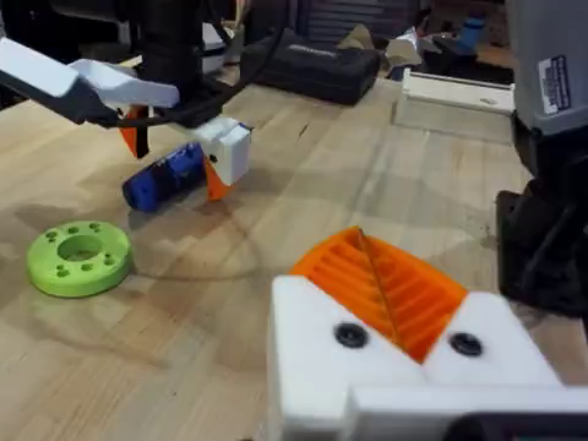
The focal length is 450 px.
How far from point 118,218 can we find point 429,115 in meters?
0.52

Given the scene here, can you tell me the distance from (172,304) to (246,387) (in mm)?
100

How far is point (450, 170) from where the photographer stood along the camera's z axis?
2.088 ft

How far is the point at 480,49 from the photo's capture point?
182.7 cm

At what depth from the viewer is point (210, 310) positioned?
37.1cm

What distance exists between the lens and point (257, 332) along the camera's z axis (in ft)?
1.18

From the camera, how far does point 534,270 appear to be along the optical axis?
0.45 m

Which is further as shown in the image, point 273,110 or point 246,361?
point 273,110

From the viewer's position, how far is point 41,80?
0.31 metres

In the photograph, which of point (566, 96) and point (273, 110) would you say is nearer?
point (566, 96)

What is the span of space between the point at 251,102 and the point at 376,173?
0.916 ft

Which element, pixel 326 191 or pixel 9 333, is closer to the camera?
pixel 9 333

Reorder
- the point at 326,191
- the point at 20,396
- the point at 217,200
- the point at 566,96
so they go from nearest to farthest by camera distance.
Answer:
the point at 20,396 → the point at 566,96 → the point at 217,200 → the point at 326,191

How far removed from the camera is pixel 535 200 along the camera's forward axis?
18.19 inches

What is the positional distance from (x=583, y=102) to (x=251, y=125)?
1.405 ft

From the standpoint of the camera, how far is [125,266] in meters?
0.38

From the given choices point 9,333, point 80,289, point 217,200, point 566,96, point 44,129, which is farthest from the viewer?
point 44,129

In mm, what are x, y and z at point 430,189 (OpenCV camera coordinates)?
(172, -40, 588)

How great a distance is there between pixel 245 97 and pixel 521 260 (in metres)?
0.51

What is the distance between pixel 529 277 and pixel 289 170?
0.961 ft

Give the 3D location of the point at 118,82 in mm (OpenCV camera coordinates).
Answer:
(-146, -115, 360)

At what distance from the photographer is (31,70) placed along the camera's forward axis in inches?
12.08

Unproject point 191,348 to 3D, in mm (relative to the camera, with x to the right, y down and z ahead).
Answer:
(-79, 99, 337)
